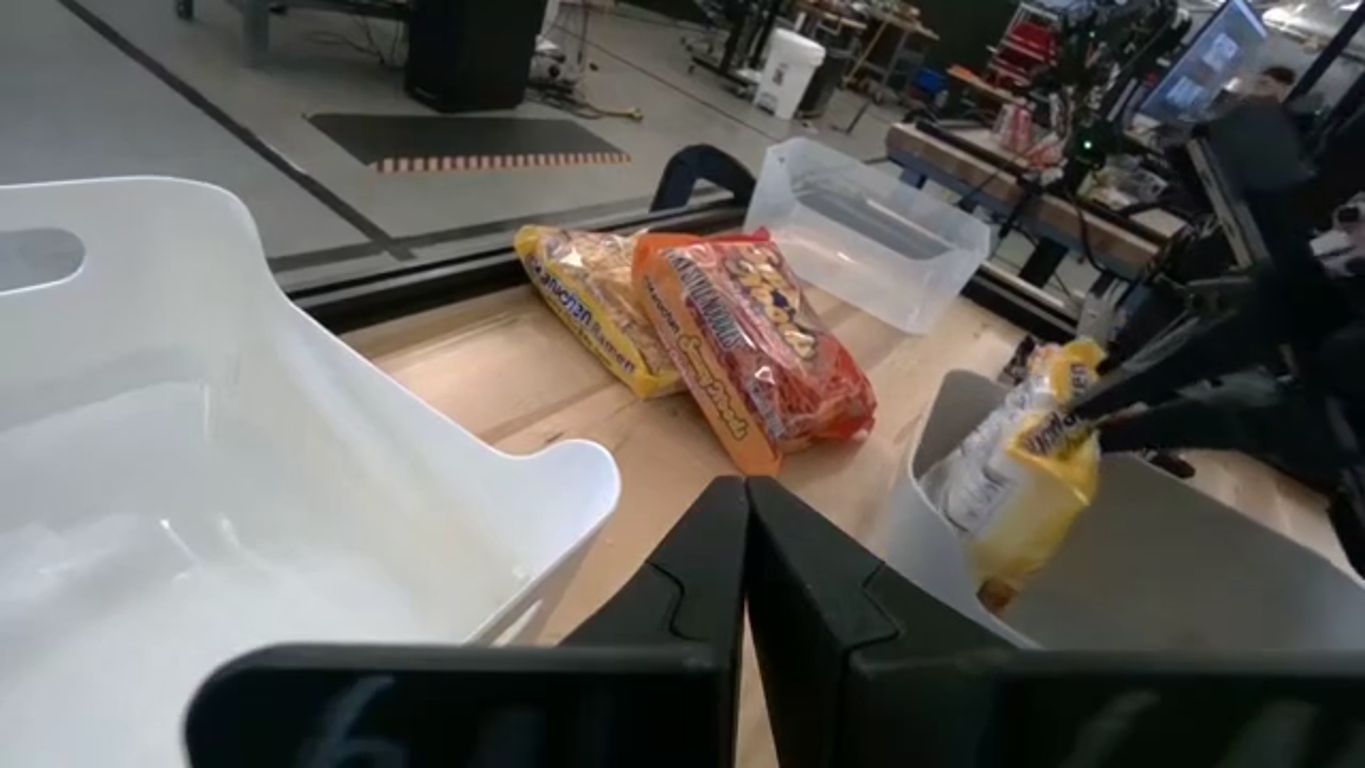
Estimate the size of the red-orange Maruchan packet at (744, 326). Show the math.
Physical span ≈ 12.5 cm
Endpoints: (694, 240), (811, 440)
Span in pixels = √((811 - 694)² + (440 - 240)²) = 232 px
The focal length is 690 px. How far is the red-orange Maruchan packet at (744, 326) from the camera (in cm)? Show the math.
Depth = focal length · physical span / span in pixels = 690 · 12.5 / 232 = 37.2 cm
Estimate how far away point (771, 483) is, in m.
0.103
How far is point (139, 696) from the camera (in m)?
0.174
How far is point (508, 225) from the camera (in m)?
2.648
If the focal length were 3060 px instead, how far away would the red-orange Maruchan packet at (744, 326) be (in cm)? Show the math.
Depth = focal length · physical span / span in pixels = 3060 · 12.5 / 232 = 164.9 cm
